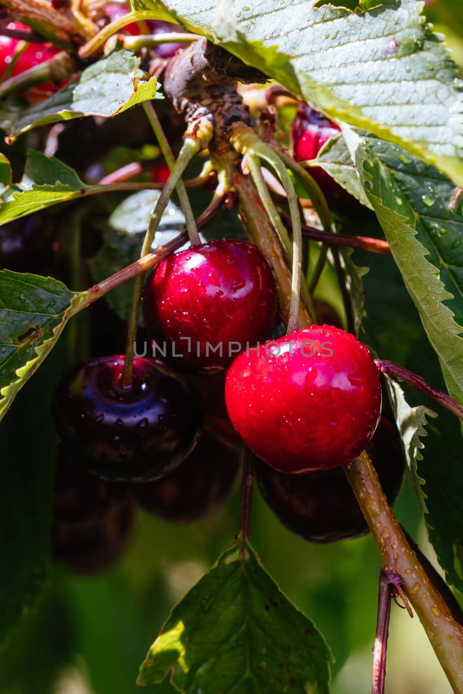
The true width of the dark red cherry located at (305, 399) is 23 mm.
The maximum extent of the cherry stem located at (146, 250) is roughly 44 mm.
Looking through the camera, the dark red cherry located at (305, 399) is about 145 mm away.
